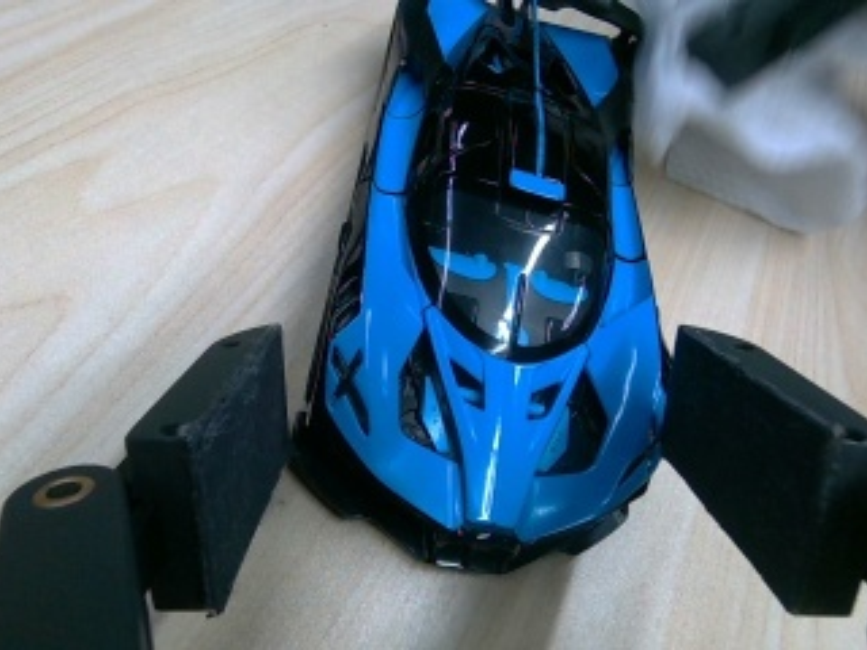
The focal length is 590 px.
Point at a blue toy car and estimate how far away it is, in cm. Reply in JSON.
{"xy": [478, 423], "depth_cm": 9.7}
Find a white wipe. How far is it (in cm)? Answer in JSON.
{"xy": [765, 142], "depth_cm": 14.4}
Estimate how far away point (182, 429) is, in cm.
6.1
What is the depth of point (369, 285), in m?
0.097
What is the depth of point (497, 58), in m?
0.119
